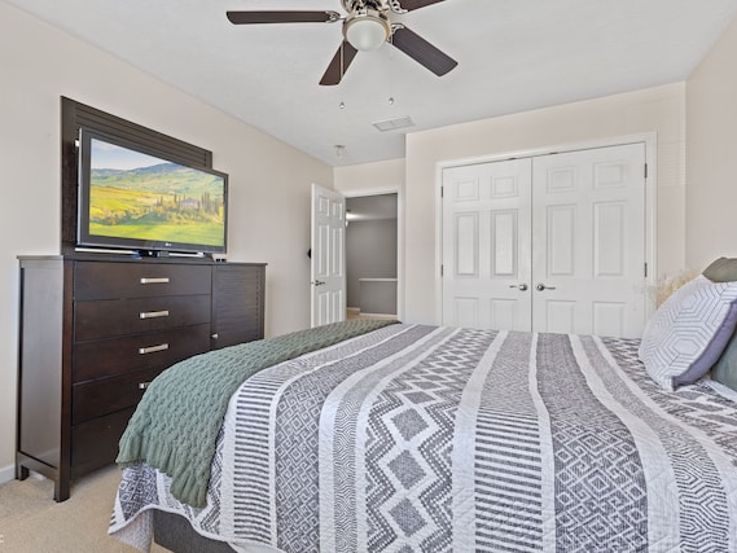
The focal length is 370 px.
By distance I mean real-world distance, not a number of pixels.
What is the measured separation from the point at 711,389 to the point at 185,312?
8.21 ft

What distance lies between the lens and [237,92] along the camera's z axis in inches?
113

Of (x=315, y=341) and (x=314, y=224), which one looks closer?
(x=315, y=341)

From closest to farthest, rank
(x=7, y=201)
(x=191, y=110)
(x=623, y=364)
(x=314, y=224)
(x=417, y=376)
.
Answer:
(x=417, y=376) < (x=623, y=364) < (x=7, y=201) < (x=191, y=110) < (x=314, y=224)

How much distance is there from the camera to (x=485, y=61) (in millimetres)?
2511

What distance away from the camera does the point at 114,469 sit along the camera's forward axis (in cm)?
204

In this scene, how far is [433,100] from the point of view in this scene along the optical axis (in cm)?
306

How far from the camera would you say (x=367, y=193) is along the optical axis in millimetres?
4864

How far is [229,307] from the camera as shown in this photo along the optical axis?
269 cm

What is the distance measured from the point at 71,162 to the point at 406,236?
280 cm

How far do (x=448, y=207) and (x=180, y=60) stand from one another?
251 cm

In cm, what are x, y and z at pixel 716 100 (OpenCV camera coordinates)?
(219, -111, 236)

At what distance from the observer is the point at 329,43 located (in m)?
2.27

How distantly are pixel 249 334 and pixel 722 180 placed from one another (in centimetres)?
336

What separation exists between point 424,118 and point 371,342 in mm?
2517

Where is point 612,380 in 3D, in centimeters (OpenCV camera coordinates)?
(76, 33, 117)

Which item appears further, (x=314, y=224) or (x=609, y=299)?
(x=314, y=224)

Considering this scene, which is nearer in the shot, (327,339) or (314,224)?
(327,339)

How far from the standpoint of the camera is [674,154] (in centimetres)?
291

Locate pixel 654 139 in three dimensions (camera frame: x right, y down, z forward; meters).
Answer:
(2.25, -1.08, 2.95)

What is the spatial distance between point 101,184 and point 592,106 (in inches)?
145

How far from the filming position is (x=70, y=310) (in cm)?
173

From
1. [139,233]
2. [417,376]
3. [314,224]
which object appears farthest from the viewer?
[314,224]
